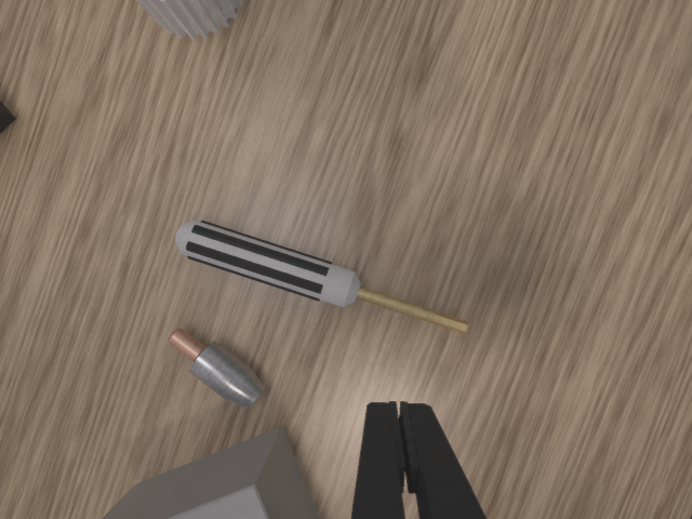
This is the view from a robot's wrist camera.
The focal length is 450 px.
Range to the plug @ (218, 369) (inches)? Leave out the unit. 5.1
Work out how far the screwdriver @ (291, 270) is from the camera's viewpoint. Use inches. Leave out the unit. 5.0
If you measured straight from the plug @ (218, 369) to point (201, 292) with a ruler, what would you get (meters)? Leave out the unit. 0.025
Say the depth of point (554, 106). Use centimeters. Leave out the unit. 13.6
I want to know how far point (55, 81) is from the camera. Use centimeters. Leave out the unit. 14.1
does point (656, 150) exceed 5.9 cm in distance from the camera Yes.
